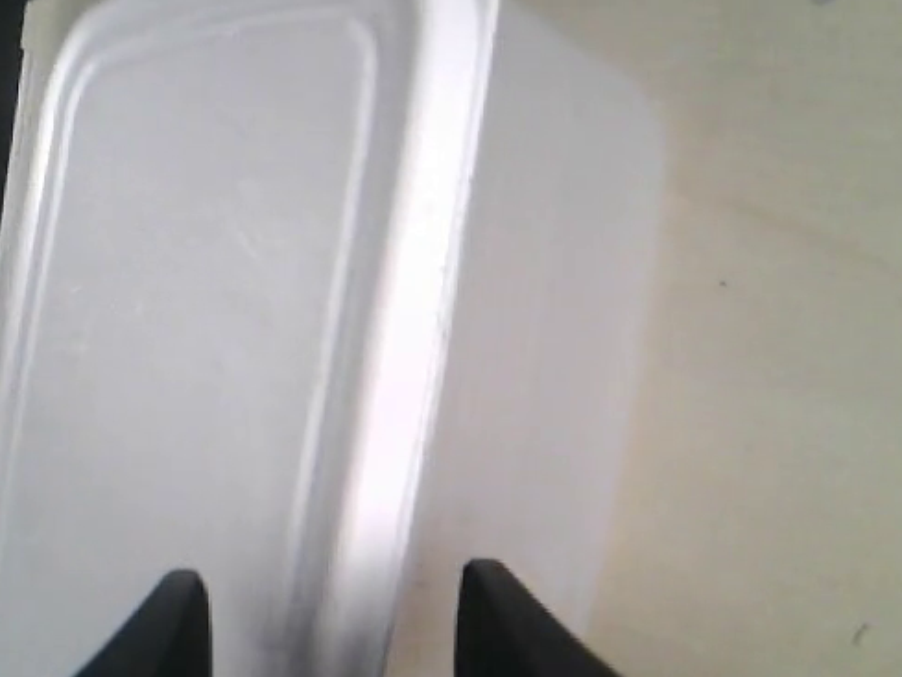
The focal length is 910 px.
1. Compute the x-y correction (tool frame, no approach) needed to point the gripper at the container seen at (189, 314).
left by 0.023 meters, then up by 0.030 meters
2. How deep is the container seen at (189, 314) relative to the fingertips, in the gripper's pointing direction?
0.046 meters
